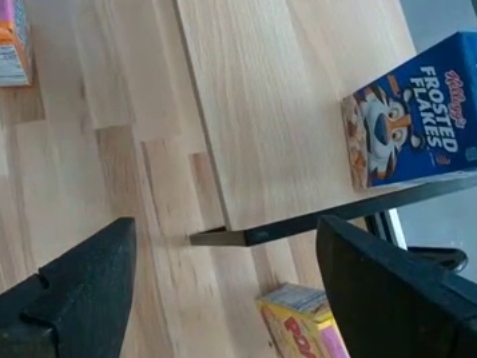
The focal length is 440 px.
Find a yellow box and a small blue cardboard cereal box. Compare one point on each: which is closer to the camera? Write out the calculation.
Yellow box: at (294, 307), depth ≈ 37.0 cm
Small blue cardboard cereal box: at (445, 118), depth ≈ 24.1 cm
Compare the depths: 24.1 < 37.0
Closer to the camera: small blue cardboard cereal box
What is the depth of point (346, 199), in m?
0.329
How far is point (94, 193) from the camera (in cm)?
43.5
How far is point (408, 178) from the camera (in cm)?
27.2
